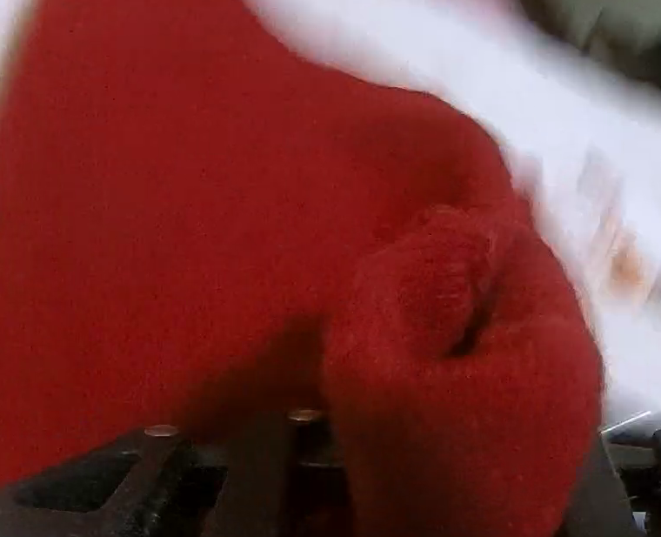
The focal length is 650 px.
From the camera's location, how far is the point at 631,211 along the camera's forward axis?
1.349ft

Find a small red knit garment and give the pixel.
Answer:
(180,171)

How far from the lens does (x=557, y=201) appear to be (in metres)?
0.364

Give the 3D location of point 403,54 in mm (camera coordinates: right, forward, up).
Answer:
(40, 362, 122)

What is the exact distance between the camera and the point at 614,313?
0.333 metres

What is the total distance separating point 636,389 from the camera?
1.006 ft

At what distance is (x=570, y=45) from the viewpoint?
110.71 inches

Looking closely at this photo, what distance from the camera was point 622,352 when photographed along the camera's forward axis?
316 mm

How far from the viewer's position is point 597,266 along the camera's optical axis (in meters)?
0.348

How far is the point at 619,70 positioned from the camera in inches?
82.02
